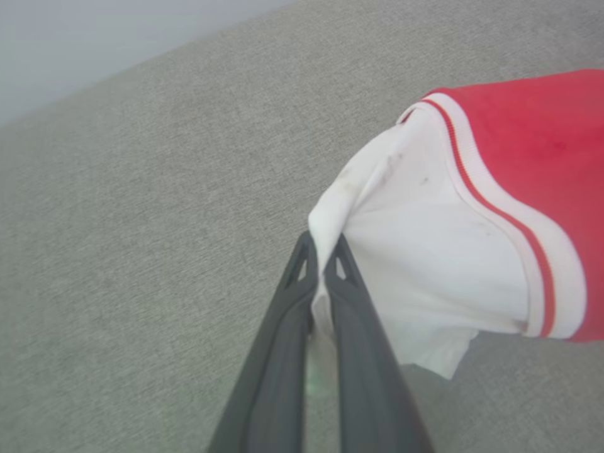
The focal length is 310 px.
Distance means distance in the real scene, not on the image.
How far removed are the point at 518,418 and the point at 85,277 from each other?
252 millimetres

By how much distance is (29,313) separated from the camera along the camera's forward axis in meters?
0.199

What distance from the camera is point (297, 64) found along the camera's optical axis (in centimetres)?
24.7

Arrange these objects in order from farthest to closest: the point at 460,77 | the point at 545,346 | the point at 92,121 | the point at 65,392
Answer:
1. the point at 92,121
2. the point at 460,77
3. the point at 65,392
4. the point at 545,346

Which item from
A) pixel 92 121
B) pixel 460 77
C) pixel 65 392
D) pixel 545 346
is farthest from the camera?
pixel 92 121

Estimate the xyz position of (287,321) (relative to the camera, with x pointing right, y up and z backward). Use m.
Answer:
(-0.003, -0.021, -0.070)

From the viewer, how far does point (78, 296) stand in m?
0.196

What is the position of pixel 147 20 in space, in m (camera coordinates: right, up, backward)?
(-0.196, 0.262, -0.393)

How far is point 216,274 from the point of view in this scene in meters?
0.184

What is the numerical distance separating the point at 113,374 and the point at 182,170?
5.04 inches

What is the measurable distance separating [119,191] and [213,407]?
0.156 meters

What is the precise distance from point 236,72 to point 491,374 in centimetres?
27.6

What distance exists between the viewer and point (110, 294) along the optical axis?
192mm

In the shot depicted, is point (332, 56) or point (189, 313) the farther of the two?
point (332, 56)

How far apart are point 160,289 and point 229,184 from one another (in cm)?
7.6

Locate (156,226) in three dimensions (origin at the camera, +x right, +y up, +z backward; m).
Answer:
(-0.092, 0.000, -0.205)

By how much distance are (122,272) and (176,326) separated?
52mm

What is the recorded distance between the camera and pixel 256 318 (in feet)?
0.558

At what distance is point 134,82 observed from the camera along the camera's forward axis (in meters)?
0.285

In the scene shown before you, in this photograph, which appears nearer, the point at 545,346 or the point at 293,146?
the point at 545,346

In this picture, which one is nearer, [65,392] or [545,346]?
[545,346]

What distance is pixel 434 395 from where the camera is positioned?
0.143m

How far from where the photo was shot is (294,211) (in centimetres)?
19.0
